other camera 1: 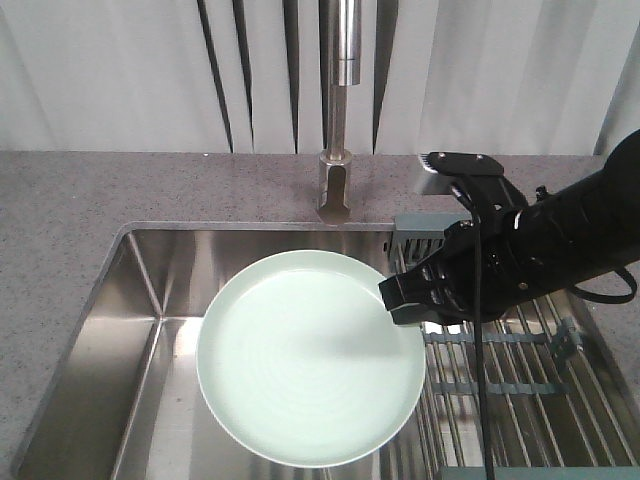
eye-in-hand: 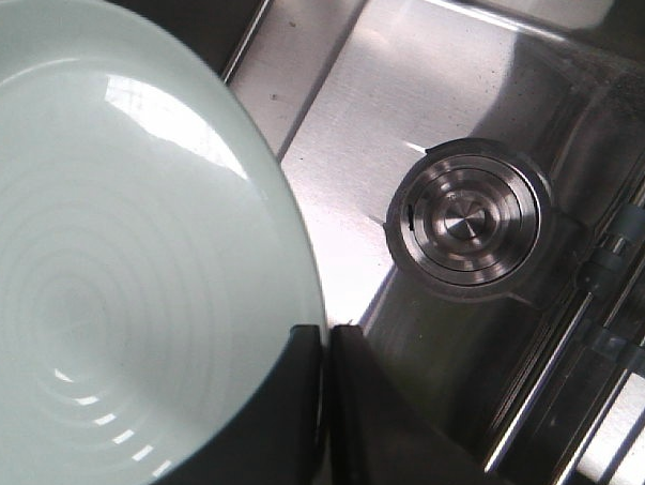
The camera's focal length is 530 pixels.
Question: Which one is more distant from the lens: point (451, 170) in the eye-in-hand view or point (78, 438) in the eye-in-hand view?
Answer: point (451, 170) in the eye-in-hand view

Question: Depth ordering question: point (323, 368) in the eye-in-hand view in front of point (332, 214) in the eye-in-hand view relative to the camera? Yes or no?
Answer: yes

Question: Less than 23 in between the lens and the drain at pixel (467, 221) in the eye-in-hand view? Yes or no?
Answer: yes

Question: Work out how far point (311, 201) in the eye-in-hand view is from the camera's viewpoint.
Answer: 19.7 in

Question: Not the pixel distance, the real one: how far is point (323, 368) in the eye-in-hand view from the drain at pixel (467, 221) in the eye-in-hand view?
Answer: 14.4 in

